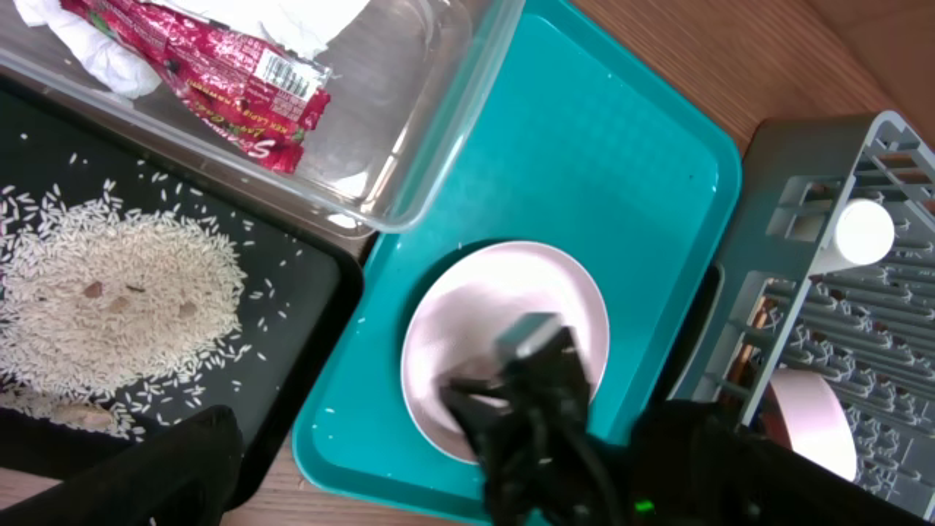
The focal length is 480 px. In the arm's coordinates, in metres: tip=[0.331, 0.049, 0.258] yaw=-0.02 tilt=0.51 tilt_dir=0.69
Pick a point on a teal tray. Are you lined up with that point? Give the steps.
Teal tray: pixel (595, 173)
Where the gripper would land: (323, 265)
Gap right in the picture ≈ 0.228 m
Gap up in the picture ≈ 0.072 m
Picture right, in the arm's axes = (cos(yaw), sin(yaw)) = (cos(-0.02), sin(-0.02)) = (1.000, -0.020)
Picture up, in the arm's axes = (-sin(yaw), cos(yaw)) = (0.020, 1.000)
Move = gap right × picture right + gap up × picture up = 0.228 × (1.000, -0.020) + 0.072 × (0.020, 1.000) = (0.229, 0.067) m
Target = tip + move = (0.331, 0.049) + (0.229, 0.067) = (0.560, 0.116) m
Length of the move = √(0.229² + 0.067²) = 0.239 m
Lined up (within 0.02 m)? 0.239 ≥ 0.02, so no
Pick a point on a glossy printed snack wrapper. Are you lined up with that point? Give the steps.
Glossy printed snack wrapper: pixel (254, 94)
Where the gripper would land: (323, 265)
Gap right in the picture ≈ -0.040 m
Gap up in the picture ≈ 0.106 m
Picture right, in the arm's axes = (cos(yaw), sin(yaw)) = (cos(-0.02), sin(-0.02)) = (1.000, -0.020)
Picture up, in the arm's axes = (-sin(yaw), cos(yaw)) = (0.020, 1.000)
Move = gap right × picture right + gap up × picture up = -0.040 × (1.000, -0.020) + 0.106 × (0.020, 1.000) = (-0.038, 0.107) m
Target = tip + move = (0.331, 0.049) + (-0.038, 0.107) = (0.293, 0.156) m
Length of the move = √((-0.038)² + 0.107²) = 0.114 m
Lined up (within 0.02 m)? 0.114 ≥ 0.02, so no
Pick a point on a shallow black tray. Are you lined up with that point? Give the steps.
Shallow black tray: pixel (47, 450)
Where the gripper would land: (323, 265)
Gap right in the picture ≈ -0.166 m
Gap up in the picture ≈ -0.107 m
Picture right, in the arm's axes = (cos(yaw), sin(yaw)) = (cos(-0.02), sin(-0.02)) = (1.000, -0.020)
Picture up, in the arm's axes = (-sin(yaw), cos(yaw)) = (0.020, 1.000)
Move = gap right × picture right + gap up × picture up = -0.166 × (1.000, -0.020) + (-0.107) × (0.020, 1.000) = (-0.168, -0.104) m
Target = tip + move = (0.331, 0.049) + (-0.168, -0.104) = (0.163, -0.055) m
Length of the move = √((-0.168)² + (-0.104)²) = 0.198 m
Lined up (within 0.02 m)? 0.198 ≥ 0.02, so no
